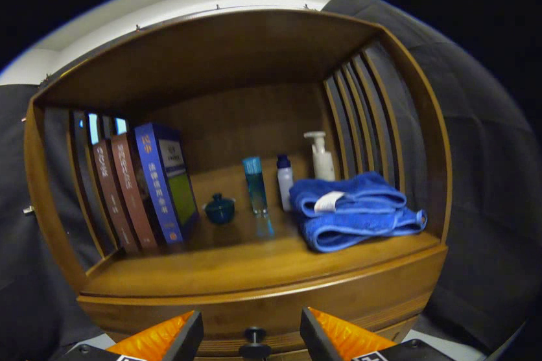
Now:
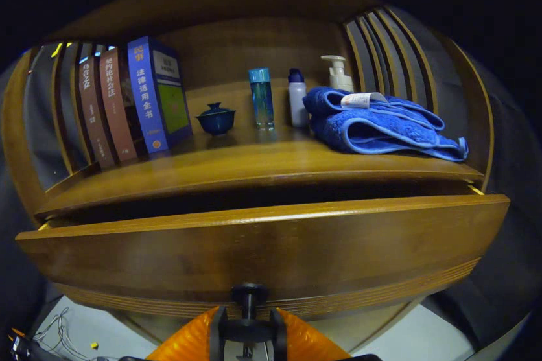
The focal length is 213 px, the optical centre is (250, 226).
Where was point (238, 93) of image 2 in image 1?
[235, 177]
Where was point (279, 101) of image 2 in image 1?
[270, 184]
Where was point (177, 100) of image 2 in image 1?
[184, 189]
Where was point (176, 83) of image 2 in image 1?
[181, 171]
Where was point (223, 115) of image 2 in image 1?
[226, 209]
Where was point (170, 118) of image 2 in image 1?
[181, 210]
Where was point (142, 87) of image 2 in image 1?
[156, 182]
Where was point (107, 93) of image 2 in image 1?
[124, 184]
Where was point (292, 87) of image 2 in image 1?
[280, 173]
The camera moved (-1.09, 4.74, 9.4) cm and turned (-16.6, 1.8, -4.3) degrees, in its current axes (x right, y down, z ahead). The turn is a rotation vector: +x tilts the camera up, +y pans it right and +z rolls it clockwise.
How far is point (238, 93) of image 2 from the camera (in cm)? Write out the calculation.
In image 1: (235, 177)
Lens distortion: too large to triangulate
Depth by eye ≈ 39.8 cm
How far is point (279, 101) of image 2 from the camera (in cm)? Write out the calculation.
In image 1: (270, 184)
Lens distortion: too large to triangulate
Depth by eye ≈ 40.8 cm
